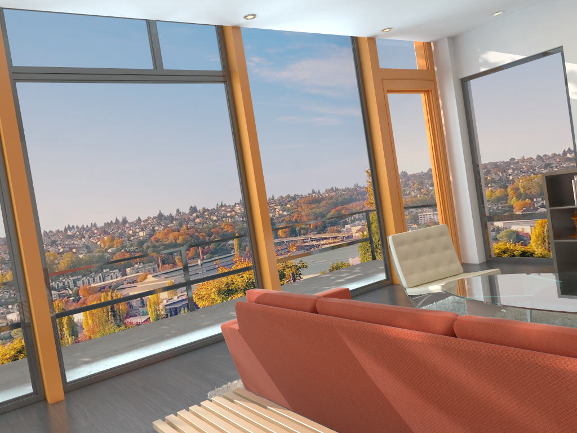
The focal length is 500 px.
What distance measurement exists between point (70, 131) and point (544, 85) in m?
5.37

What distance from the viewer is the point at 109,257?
4.48 meters

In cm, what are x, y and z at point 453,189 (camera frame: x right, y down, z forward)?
(235, -33, 709)

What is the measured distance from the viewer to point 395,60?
6699mm

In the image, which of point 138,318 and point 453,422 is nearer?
point 453,422

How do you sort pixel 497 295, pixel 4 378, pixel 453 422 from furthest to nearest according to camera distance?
1. pixel 4 378
2. pixel 497 295
3. pixel 453 422

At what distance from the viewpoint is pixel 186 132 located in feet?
16.3

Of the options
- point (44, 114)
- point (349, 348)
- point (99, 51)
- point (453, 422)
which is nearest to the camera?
point (453, 422)

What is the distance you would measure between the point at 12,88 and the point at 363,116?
13.0ft

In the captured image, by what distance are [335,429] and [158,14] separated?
12.6 feet

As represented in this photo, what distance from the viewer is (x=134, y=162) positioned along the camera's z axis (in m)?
4.66

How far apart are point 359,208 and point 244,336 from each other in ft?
12.1

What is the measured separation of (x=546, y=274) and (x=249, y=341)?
2.39 metres

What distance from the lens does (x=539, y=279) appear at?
11.9 feet

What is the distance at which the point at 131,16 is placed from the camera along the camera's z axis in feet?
14.7

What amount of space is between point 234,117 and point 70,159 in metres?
1.71

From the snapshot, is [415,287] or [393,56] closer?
[415,287]

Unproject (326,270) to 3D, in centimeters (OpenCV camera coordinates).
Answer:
(45, 69, 591)

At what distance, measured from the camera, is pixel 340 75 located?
6.23 metres

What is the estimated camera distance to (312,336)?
7.46 ft

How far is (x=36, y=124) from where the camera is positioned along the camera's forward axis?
165 inches

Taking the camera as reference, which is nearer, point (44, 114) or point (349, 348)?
point (349, 348)

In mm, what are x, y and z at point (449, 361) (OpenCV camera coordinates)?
(533, 494, 1657)
